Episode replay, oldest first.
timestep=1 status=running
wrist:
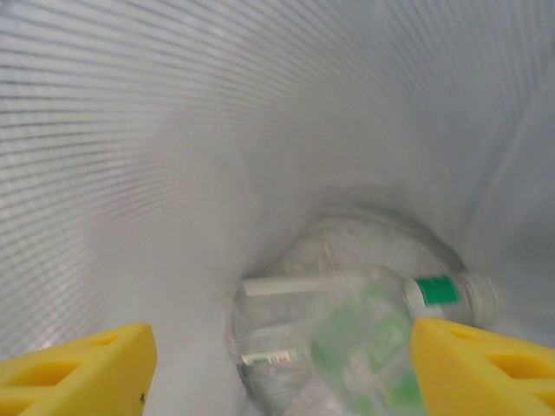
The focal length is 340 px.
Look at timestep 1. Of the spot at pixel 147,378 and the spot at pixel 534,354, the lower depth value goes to the spot at pixel 534,354.
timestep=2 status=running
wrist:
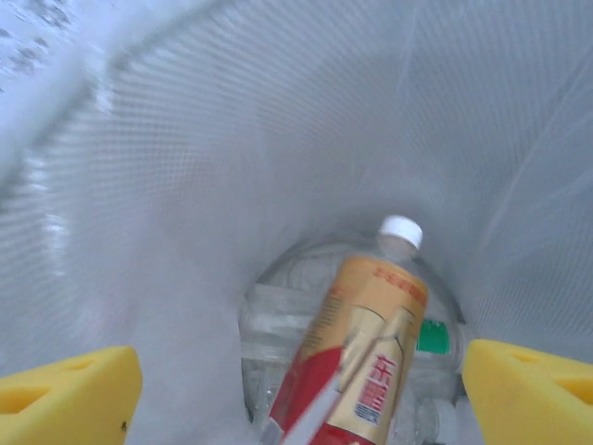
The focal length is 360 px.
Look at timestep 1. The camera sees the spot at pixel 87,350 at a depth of 2.9 inches.
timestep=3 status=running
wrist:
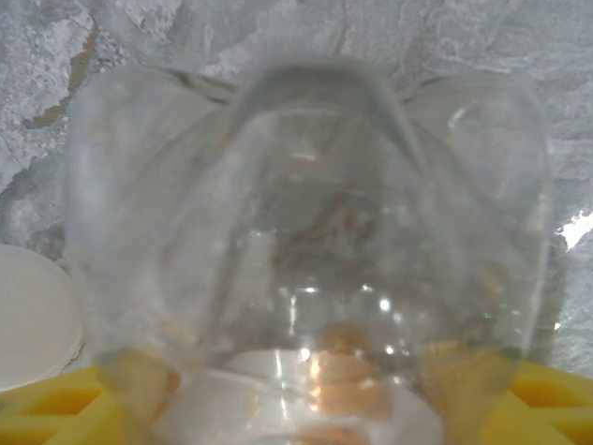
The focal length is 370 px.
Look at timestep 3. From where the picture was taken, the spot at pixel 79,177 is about 4.2 inches away.
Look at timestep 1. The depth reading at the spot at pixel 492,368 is 2.5 inches.
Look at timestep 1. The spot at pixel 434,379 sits 3.2 inches from the camera.
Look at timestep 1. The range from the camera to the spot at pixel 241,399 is 11.7 inches.
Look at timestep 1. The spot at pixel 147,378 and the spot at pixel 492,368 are 3.2 inches apart.
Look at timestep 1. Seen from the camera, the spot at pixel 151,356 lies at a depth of 3.6 inches.
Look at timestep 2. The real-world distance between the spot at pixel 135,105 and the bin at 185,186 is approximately 2.1 inches.
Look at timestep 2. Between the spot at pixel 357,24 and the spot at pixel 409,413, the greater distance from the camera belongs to the spot at pixel 409,413.
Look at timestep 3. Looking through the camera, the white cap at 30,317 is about 3.7 inches away.
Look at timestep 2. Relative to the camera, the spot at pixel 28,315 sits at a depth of 4.6 inches.
